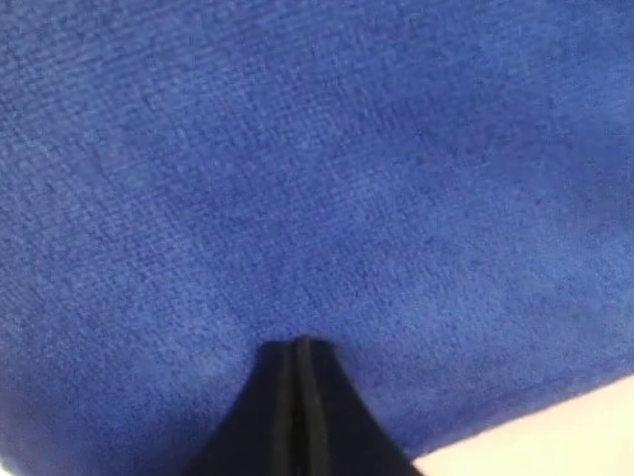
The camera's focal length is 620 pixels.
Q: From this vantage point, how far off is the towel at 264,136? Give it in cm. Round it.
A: 10 centimeters.
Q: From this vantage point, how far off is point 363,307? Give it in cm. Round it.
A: 11 centimeters.
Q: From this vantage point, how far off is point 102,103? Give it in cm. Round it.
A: 9 centimeters.
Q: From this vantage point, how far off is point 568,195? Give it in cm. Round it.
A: 11 centimeters.
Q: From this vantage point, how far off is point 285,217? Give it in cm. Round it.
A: 10 centimeters.
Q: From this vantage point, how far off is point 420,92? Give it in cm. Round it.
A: 10 centimeters.
